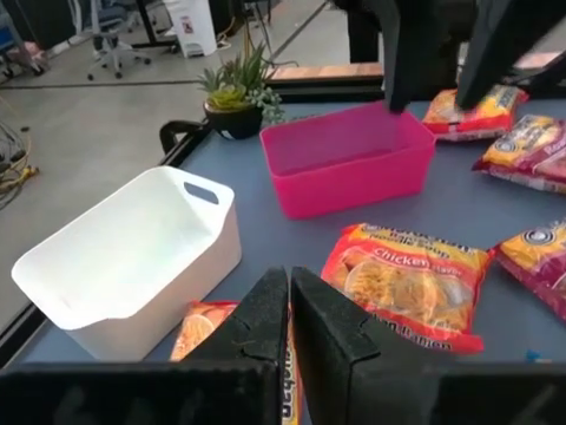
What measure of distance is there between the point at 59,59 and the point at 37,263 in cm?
539.4

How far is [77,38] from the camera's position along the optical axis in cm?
484.7

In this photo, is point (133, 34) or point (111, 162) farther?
point (133, 34)

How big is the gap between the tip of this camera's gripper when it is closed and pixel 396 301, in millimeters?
221

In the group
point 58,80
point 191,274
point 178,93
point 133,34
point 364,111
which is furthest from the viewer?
point 133,34

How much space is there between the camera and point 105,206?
1.302 feet

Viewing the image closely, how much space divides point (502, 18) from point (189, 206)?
34.7 cm

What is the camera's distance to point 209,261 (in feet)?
1.202

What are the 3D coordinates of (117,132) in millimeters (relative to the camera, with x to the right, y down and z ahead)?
(-1230, -590, 2744)

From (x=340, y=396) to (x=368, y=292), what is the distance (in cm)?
26.1

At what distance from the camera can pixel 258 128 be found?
0.628 meters

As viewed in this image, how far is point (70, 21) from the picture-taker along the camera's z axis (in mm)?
4737

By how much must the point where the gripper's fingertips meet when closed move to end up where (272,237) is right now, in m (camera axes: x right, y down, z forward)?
(-0.014, 0.009, 0.328)

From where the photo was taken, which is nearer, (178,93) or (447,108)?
(447,108)

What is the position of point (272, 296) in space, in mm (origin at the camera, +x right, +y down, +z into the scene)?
(-2, 19, 84)

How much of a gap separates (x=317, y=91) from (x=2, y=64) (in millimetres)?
5084

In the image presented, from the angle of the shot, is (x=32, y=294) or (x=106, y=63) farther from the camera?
(x=106, y=63)

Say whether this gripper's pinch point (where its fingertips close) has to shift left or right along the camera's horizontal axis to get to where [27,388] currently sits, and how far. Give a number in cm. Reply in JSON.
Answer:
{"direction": "left", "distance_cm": 2.5}

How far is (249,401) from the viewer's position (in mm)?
36

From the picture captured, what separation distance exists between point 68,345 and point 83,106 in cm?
350.3

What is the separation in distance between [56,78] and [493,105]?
15.695ft

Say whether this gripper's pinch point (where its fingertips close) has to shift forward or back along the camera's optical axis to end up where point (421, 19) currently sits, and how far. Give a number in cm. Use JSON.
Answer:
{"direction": "forward", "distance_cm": 13.1}

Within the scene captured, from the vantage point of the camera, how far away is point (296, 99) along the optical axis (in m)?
0.703

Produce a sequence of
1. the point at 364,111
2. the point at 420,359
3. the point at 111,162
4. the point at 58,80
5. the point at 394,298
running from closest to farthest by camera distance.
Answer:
1. the point at 420,359
2. the point at 394,298
3. the point at 364,111
4. the point at 111,162
5. the point at 58,80

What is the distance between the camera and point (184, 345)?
0.305 m

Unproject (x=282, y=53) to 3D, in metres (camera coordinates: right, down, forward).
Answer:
(-0.011, -1.392, 3.371)

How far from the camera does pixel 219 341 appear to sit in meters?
0.063
